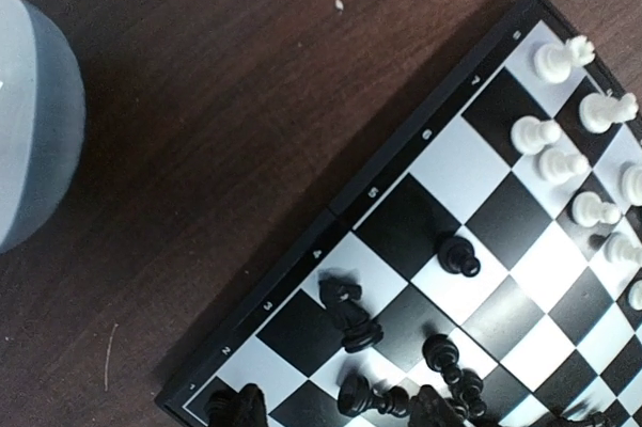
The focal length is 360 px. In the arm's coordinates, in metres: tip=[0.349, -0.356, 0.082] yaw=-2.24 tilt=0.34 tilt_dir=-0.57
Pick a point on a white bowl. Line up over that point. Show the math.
White bowl: pixel (33, 93)
Going straight down, the gripper lands at: (342, 341)
Error right in the image ≈ -0.106 m
Error up in the image ≈ 0.096 m
Image right, in the arm's axes = (cos(yaw), sin(yaw)) = (cos(-2.24), sin(-2.24)) = (-0.620, -0.784)
Image up, in the arm's axes = (-sin(yaw), cos(yaw)) = (0.784, -0.620)
Move = error right · image right + error up · image up = -0.106 · (-0.620, -0.784) + 0.096 · (0.784, -0.620) = (0.141, 0.024) m
New position = tip + move = (0.349, -0.356) + (0.141, 0.024) = (0.490, -0.332) m
Distance to move = √(0.141² + 0.024²) = 0.143 m
Lined up before moving (within 0.02 m)? 0.143 ≥ 0.02, so no
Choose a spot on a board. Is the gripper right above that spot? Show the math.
Board: pixel (544, 323)
Going straight down, the gripper lands at: (342, 341)
Error right in the image ≈ 0.096 m
Error up in the image ≈ -0.002 m
Image right, in the arm's axes = (cos(yaw), sin(yaw)) = (cos(-2.24), sin(-2.24)) = (-0.620, -0.784)
Image up, in the arm's axes = (-sin(yaw), cos(yaw)) = (0.784, -0.620)
Move = error right · image right + error up · image up = 0.096 · (-0.620, -0.784) + (-0.002) · (0.784, -0.620) = (-0.061, -0.074) m
New position = tip + move = (0.349, -0.356) + (-0.061, -0.074) = (0.288, -0.430) m
Distance to move = √((-0.061)² + (-0.074)²) = 0.096 m
Lined up (within 0.02 m)? 0.096 ≥ 0.02, so no
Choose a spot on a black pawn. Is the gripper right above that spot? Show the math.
Black pawn: pixel (456, 251)
Going straight down, the gripper lands at: (342, 341)
Error right in the image ≈ 0.045 m
Error up in the image ≈ 0.036 m
Image right, in the arm's axes = (cos(yaw), sin(yaw)) = (cos(-2.24), sin(-2.24)) = (-0.620, -0.784)
Image up, in the arm's axes = (-sin(yaw), cos(yaw)) = (0.784, -0.620)
Move = error right · image right + error up · image up = 0.045 · (-0.620, -0.784) + 0.036 · (0.784, -0.620) = (0.000, -0.058) m
New position = tip + move = (0.349, -0.356) + (0.000, -0.058) = (0.349, -0.414) m
Distance to move = √(0.000² + (-0.058)²) = 0.058 m
Lined up (within 0.02 m)? 0.058 ≥ 0.02, so no
